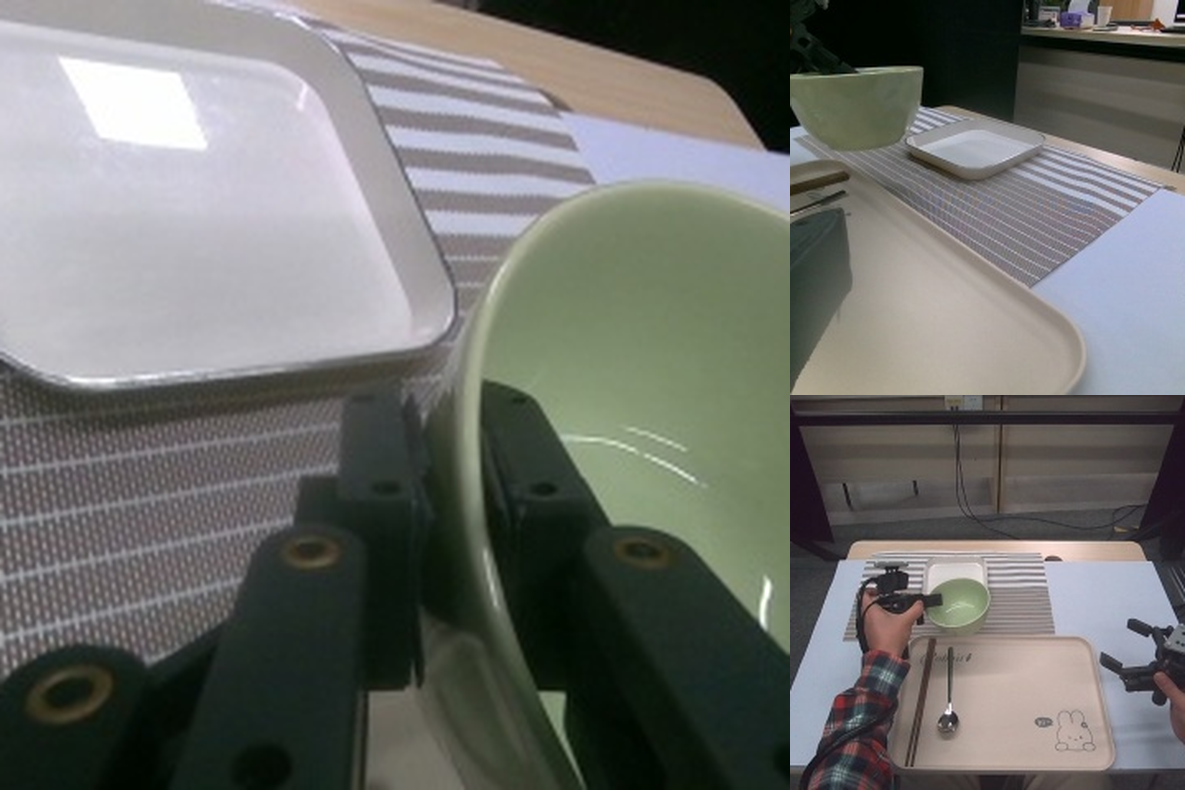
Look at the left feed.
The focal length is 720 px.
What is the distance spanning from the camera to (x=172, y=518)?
18.0 centimetres

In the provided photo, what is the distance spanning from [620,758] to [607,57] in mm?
530

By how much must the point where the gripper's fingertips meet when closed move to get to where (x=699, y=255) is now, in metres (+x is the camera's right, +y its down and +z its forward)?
(0.060, -0.038, 0.042)

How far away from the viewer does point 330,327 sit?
0.770ft

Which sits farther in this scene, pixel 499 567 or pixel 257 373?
pixel 257 373

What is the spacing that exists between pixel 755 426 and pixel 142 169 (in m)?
0.193

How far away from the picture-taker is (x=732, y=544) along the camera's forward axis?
179 mm

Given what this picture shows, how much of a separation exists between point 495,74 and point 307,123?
0.522 feet

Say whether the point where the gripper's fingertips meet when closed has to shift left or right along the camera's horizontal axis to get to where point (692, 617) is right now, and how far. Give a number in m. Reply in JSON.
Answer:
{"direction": "right", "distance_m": 0.020}

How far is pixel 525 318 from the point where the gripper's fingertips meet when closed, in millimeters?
46

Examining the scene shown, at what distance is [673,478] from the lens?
0.591 feet

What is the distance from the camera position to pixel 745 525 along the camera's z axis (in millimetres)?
178

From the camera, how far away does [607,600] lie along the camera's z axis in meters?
0.064

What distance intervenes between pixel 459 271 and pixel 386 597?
21.9 centimetres

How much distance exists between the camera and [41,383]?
0.584ft

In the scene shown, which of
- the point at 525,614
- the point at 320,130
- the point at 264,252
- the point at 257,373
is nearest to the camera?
the point at 525,614

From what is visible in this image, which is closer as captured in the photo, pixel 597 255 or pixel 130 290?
pixel 597 255

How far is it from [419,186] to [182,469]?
16.6 cm

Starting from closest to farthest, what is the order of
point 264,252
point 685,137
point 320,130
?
point 264,252
point 320,130
point 685,137

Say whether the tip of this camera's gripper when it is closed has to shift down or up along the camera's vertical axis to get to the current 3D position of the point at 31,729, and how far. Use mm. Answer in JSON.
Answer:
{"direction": "down", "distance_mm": 17}

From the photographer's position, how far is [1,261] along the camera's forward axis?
0.187m

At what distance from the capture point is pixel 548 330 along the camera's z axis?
0.525 ft

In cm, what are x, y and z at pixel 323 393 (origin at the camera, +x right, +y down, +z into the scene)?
(-2.2, -0.1, 22.2)

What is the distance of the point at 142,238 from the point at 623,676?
0.196 m

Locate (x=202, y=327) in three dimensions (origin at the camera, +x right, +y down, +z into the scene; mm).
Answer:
(-57, -20, 210)

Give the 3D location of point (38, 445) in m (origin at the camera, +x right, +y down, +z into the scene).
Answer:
(-0.088, 0.013, 0.171)

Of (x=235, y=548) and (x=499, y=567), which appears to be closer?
(x=499, y=567)
